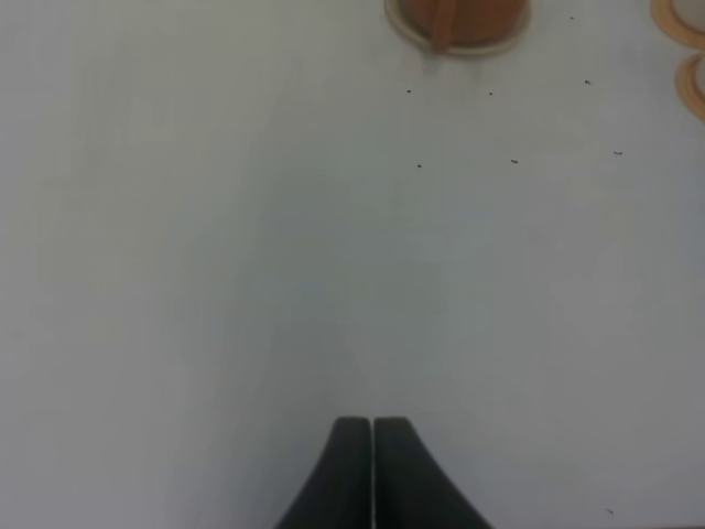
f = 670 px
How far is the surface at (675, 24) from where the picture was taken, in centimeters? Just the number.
47.8
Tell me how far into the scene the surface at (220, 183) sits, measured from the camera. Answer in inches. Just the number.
15.9
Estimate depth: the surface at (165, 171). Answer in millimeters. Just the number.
408
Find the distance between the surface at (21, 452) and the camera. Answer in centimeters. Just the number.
31.7
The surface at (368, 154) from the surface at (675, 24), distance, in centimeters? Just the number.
24.9
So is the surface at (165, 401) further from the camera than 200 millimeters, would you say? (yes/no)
yes
